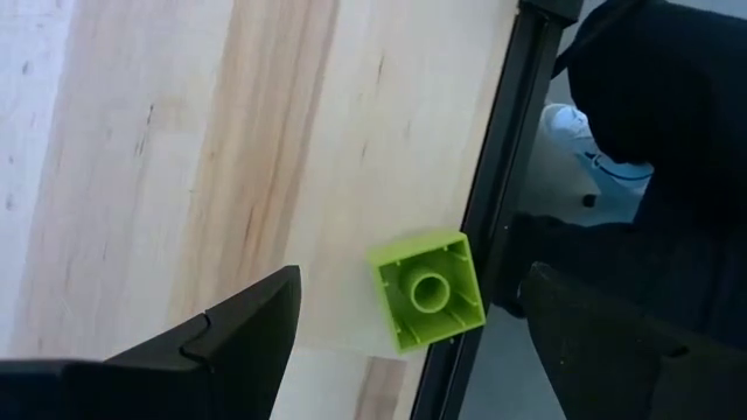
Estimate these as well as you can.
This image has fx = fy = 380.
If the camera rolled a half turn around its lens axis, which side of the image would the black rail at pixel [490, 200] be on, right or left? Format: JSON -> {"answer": "left"}
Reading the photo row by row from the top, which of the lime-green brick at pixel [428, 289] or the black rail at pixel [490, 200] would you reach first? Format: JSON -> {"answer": "the black rail"}
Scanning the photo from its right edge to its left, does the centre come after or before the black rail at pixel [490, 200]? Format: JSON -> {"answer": "after"}
